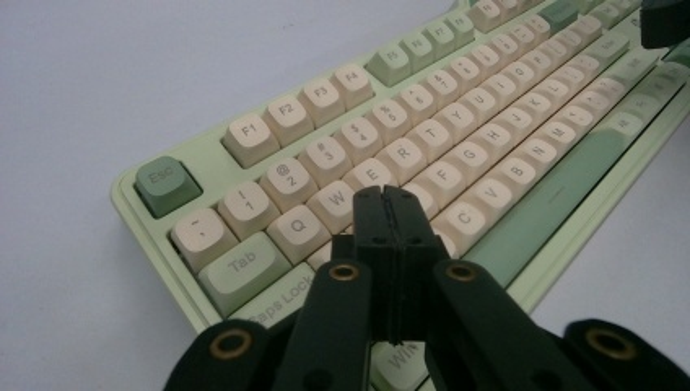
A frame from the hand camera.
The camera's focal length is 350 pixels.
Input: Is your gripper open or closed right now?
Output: My gripper is closed, with its two fingers pressed together.
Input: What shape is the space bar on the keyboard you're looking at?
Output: The space bar is a long, narrow rectangle.
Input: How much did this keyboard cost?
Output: I can't tell what the keyboard cost from a photo.
Input: From this photo, how wide is the Esc key at column 166, row 184 in cm?
Output: Roughly 1.9 cm.
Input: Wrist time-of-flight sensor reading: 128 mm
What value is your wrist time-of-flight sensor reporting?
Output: It's reporting 128 mm.
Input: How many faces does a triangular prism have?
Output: Five faces
